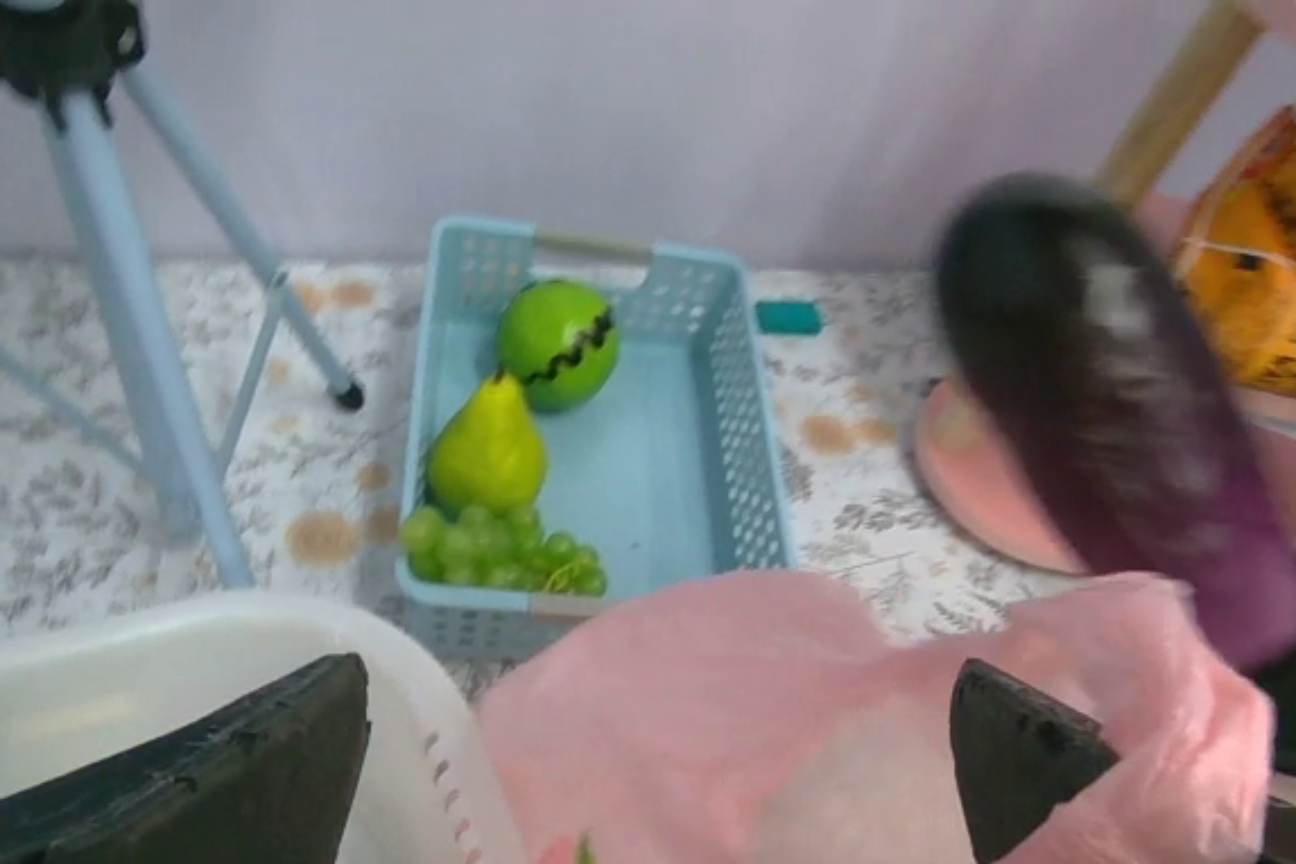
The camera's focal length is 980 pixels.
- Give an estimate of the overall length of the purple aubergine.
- 4.2 inches, roughly.
